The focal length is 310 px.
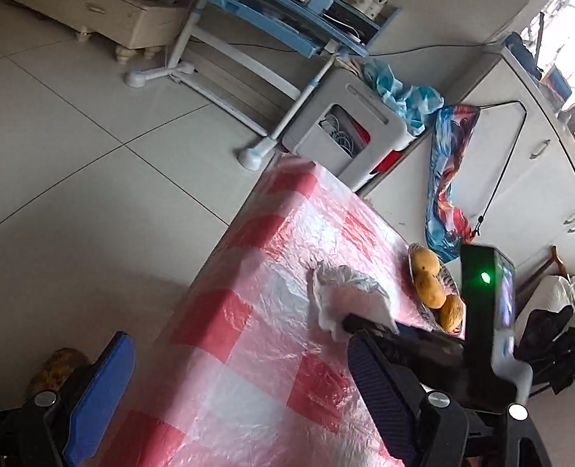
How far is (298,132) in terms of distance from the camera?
1185 mm

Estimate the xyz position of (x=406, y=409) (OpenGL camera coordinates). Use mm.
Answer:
(35, -47, -72)

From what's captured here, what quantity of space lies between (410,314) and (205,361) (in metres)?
0.28

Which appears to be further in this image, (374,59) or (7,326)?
(374,59)

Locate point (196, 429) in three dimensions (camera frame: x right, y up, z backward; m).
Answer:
(-0.048, -0.112, -0.147)

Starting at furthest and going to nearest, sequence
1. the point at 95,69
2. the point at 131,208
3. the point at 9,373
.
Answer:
1. the point at 95,69
2. the point at 131,208
3. the point at 9,373

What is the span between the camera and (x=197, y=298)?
222mm

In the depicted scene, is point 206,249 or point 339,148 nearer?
point 206,249

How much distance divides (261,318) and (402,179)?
108.7cm

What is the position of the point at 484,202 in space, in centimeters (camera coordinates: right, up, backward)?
(80.7, 13.6, -108.5)

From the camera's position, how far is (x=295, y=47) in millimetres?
740

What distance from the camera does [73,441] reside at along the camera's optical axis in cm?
4.9

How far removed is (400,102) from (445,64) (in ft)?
1.26

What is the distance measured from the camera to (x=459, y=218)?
112.4cm

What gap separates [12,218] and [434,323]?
815 mm

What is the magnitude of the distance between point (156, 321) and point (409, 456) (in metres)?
0.62

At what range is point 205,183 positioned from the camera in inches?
36.48

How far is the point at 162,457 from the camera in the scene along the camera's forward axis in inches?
4.90

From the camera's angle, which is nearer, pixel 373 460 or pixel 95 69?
pixel 373 460

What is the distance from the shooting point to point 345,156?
113.6cm

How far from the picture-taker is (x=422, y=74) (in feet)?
3.64

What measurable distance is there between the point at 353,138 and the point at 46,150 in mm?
1011

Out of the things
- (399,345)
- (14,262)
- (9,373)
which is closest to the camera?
(399,345)
